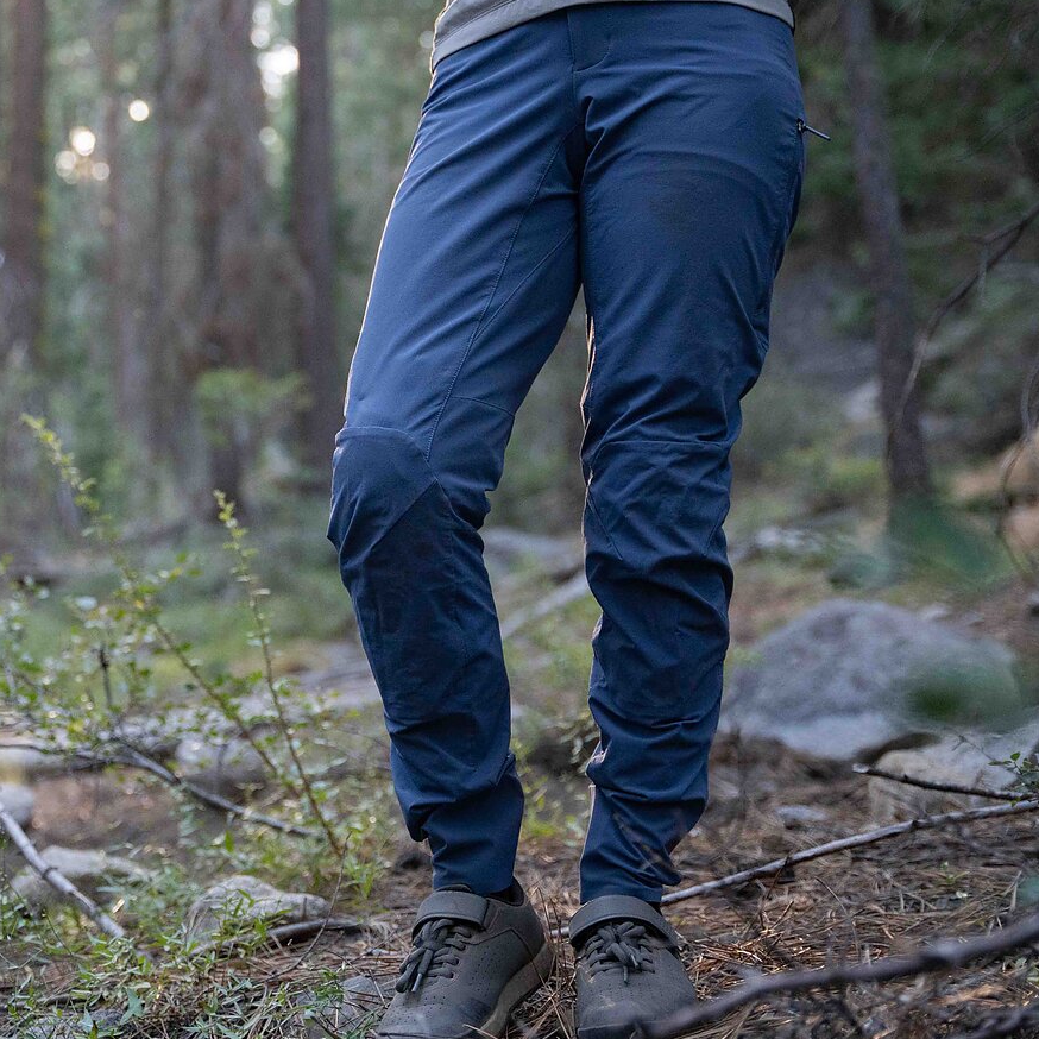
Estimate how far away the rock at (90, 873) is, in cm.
292.2
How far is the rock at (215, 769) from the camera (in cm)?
411.3
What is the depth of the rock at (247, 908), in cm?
242.4
